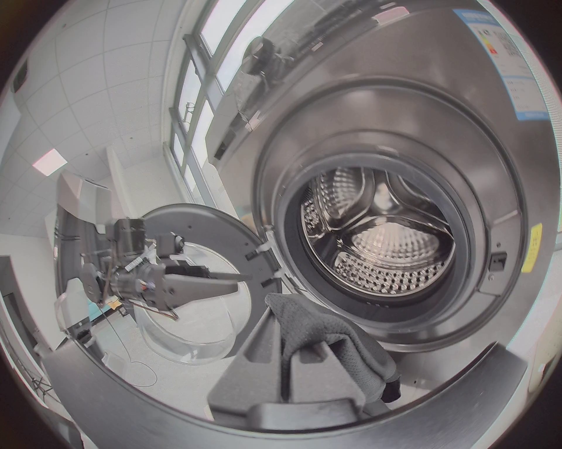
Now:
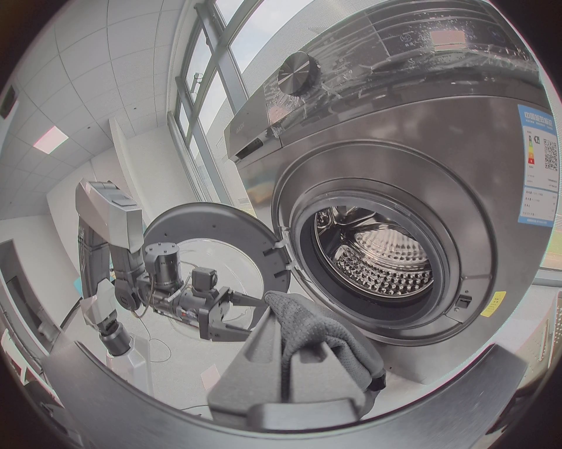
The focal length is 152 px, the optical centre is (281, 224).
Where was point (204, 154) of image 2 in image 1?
[199, 183]
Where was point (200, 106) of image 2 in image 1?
[193, 135]
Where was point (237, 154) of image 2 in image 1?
[215, 155]
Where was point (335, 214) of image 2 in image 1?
[328, 218]
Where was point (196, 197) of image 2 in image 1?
hidden
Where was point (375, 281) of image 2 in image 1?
[381, 284]
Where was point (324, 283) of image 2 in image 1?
[322, 289]
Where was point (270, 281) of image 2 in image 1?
[257, 292]
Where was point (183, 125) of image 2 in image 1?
[178, 155]
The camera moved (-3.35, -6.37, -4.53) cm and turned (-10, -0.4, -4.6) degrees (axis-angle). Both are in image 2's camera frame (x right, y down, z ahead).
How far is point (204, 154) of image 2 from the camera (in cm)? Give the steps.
Match in image 1: (199, 183)
Lens distortion: too large to triangulate
Depth by eye: about 224.6 cm
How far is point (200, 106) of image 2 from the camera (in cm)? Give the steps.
Match in image 1: (193, 135)
Lens distortion: too large to triangulate
Depth by eye: about 174.4 cm
